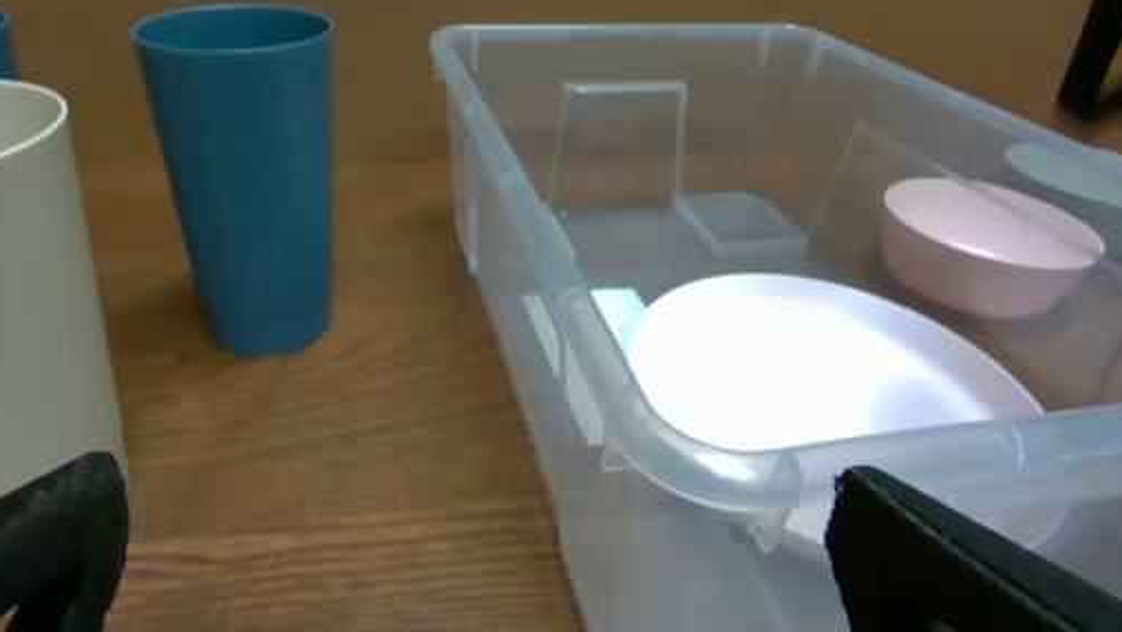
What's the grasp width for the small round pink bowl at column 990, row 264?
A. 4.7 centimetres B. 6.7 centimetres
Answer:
B. 6.7 centimetres
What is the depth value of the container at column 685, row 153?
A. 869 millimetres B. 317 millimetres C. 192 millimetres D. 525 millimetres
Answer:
D. 525 millimetres
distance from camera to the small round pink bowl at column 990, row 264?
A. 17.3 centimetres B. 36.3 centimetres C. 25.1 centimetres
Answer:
B. 36.3 centimetres
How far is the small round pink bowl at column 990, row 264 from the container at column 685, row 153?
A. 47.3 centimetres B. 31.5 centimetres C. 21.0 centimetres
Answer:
C. 21.0 centimetres
